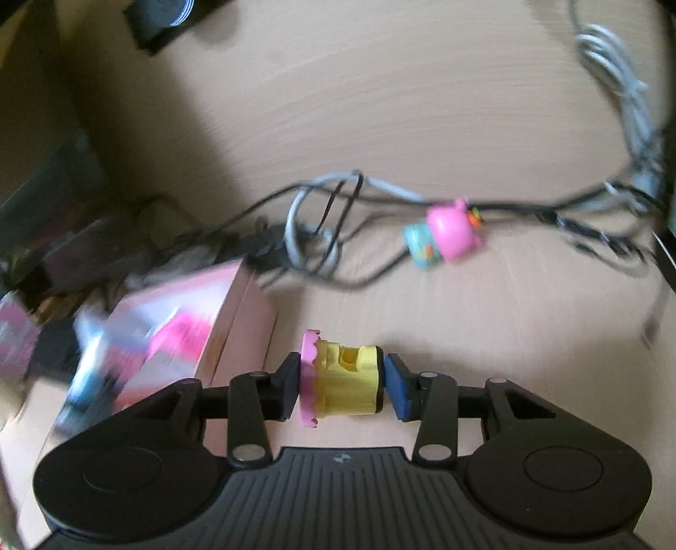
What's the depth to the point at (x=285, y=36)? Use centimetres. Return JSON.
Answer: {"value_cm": 22.4}
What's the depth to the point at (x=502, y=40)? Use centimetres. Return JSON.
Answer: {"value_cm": 18.2}
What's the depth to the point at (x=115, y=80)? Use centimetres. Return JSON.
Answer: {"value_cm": 26.7}
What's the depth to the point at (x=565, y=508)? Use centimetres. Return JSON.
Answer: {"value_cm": 3.4}
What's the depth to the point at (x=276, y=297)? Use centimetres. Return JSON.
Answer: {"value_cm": 31.9}
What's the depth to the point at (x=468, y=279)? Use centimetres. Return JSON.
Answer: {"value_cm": 25.4}
